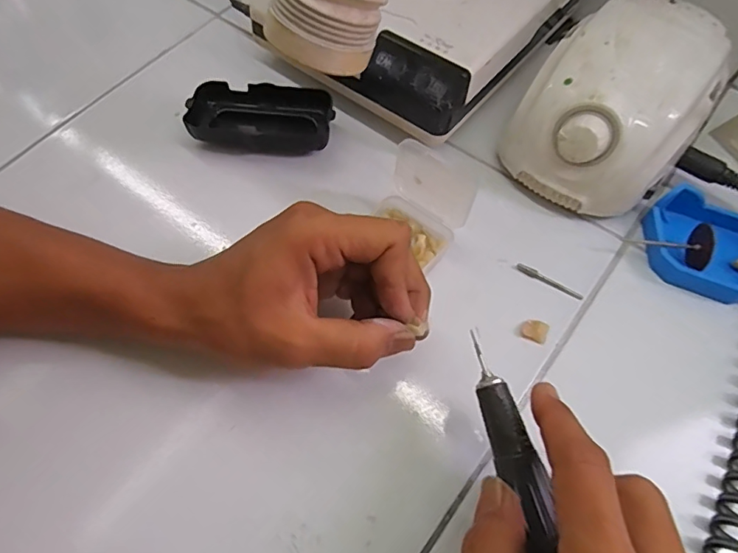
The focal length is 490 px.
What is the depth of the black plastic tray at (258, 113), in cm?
38.5
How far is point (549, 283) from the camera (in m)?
0.318
